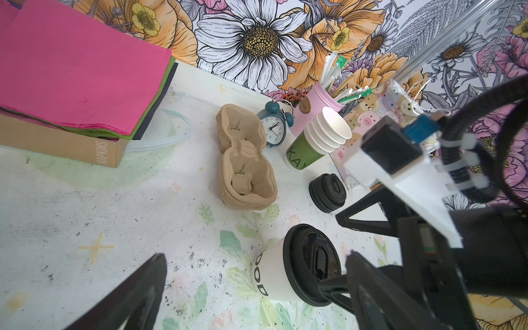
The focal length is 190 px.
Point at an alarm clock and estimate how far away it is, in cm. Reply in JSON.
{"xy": [274, 117], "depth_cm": 45.8}
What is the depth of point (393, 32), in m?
0.602
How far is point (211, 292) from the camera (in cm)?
25.7
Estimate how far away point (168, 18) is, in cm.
44.5
